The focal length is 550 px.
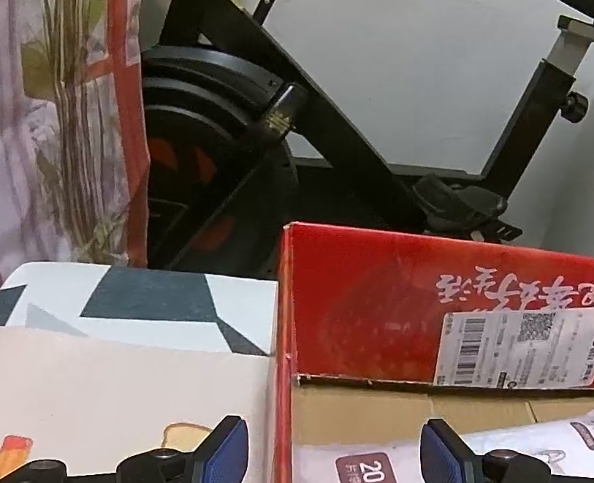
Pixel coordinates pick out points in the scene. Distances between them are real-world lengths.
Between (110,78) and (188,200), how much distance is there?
335 millimetres

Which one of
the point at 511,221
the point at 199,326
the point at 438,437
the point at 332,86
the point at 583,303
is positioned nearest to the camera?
the point at 438,437

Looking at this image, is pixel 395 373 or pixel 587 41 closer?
pixel 395 373

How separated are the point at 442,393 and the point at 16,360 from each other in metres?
0.301

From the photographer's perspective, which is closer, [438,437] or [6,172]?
[438,437]

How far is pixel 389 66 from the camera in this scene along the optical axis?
105.1 cm

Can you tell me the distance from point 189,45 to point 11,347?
56.9 centimetres

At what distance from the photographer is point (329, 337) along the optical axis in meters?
0.328

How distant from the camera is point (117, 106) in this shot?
0.630 m

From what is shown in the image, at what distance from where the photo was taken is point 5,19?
35.7 cm

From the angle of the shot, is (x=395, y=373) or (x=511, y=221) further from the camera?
(x=511, y=221)

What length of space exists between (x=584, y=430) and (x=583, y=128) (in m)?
1.001

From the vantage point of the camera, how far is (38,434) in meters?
0.299

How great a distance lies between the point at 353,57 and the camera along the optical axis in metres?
1.043

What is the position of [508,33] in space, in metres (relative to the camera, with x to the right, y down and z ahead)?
(0.419, -0.432, 0.998)

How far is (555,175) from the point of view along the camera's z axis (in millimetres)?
1170

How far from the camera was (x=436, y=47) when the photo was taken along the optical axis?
1.023 meters

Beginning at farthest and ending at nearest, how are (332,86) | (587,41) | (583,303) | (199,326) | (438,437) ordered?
(332,86) → (587,41) → (199,326) → (583,303) → (438,437)

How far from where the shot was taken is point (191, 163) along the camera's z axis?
868 mm

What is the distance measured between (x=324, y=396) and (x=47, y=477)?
0.911 feet

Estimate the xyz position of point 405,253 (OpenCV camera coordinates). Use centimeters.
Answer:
(6.0, 0.7, 29.8)

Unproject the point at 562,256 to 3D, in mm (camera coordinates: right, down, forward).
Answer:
(158, 7, 300)

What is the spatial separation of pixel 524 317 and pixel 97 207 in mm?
480
